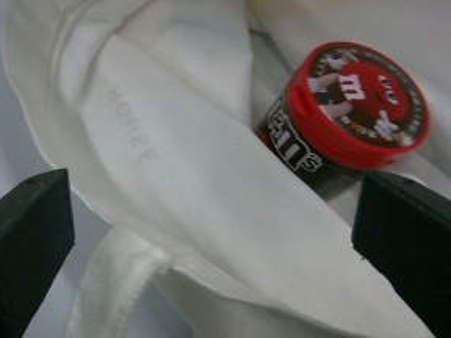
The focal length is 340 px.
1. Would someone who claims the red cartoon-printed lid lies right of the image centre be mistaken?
No.
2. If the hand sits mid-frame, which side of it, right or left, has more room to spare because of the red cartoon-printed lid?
Left.
